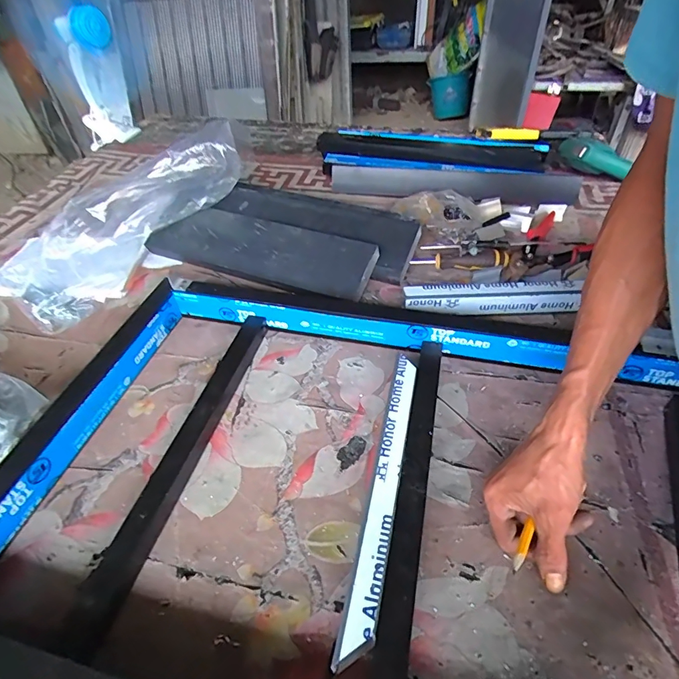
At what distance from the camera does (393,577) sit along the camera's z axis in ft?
1.097

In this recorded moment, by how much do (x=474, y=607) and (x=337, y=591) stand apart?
11.1 cm

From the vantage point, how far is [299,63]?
2.201 meters

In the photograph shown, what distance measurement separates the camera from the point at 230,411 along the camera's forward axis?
0.486m

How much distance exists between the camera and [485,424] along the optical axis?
46.1 cm

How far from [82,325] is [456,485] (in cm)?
53.0

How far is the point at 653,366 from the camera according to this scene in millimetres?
467

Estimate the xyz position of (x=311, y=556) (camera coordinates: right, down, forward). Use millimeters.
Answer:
(-25, 191, 373)

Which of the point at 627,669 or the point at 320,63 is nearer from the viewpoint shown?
the point at 627,669

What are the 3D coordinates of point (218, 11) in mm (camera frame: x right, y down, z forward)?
(-583, -1580, 2037)

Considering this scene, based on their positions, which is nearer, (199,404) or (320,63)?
(199,404)

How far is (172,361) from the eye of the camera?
1.777ft

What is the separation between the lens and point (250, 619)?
13.41 inches

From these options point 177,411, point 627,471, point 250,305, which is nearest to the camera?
point 627,471

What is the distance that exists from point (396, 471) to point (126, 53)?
2.544m

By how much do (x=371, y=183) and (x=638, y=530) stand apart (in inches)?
27.11

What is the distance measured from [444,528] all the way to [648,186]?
33.4 cm

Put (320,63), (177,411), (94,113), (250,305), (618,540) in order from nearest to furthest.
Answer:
(618,540) → (177,411) → (250,305) → (94,113) → (320,63)

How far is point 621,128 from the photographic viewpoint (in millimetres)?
2178

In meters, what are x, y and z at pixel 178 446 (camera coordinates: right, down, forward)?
(-0.164, 0.108, 0.429)

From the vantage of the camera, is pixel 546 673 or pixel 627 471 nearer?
pixel 546 673

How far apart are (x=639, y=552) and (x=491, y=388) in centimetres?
19.9

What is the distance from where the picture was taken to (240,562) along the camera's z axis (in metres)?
0.371
